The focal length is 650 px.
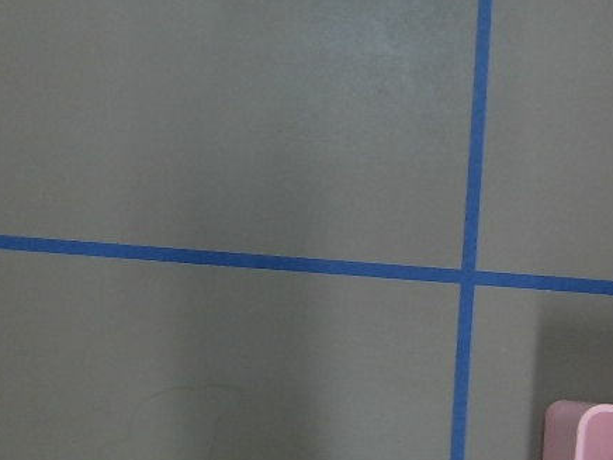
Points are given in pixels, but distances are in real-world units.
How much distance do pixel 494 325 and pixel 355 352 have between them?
0.10 m

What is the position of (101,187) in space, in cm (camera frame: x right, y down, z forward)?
(-14.8, -3.0, 48.6)

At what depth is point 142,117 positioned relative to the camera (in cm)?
49.1

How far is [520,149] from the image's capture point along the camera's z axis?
459mm

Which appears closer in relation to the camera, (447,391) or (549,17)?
(447,391)

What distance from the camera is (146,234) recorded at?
1.569ft

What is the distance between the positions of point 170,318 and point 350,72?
22.0cm

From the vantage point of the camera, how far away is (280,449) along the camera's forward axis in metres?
0.45

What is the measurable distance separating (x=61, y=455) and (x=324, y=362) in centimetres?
19.6

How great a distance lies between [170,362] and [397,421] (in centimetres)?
16.5

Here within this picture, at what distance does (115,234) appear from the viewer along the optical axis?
48.1 cm

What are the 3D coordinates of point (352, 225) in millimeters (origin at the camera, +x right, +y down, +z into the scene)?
(33, -3, 464)

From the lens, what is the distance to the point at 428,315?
44.9 centimetres

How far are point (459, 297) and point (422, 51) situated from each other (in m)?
0.18

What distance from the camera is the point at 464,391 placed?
43.9 centimetres

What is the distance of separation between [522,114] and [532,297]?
131mm

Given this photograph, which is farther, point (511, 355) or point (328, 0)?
point (328, 0)

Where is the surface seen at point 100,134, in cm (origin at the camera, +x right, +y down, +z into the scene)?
(-15.0, -6.9, 49.2)

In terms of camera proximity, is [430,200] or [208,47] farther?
[208,47]

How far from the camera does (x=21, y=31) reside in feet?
1.67

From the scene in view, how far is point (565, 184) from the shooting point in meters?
0.45
